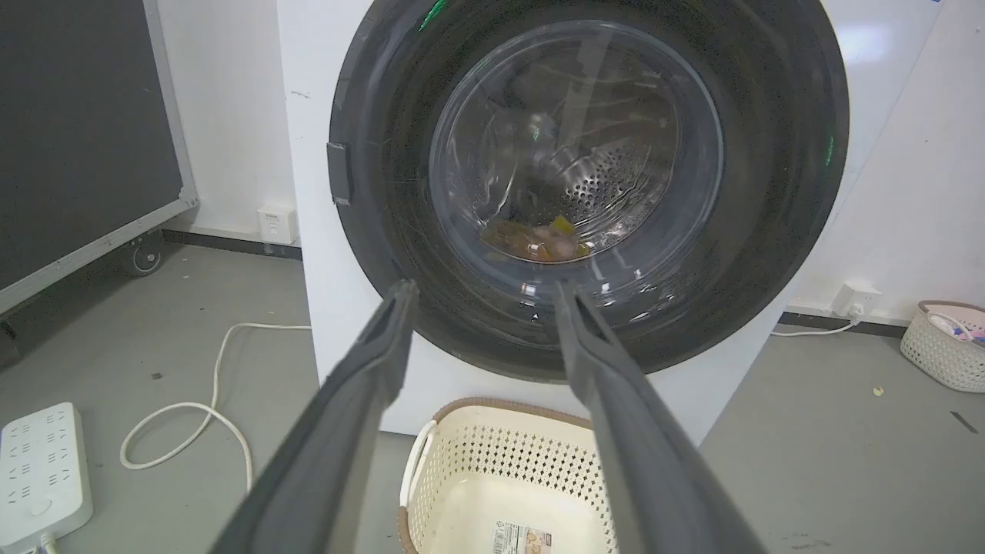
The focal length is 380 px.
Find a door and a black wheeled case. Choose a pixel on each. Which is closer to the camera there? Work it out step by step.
Door: pixel (770, 154), depth ~ 34.7 cm
Black wheeled case: pixel (76, 131), depth ~ 70.7 cm
Compare the depths: 34.7 < 70.7
Answer: door
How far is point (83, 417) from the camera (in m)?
0.620
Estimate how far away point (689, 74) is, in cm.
34.0
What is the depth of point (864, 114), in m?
0.352
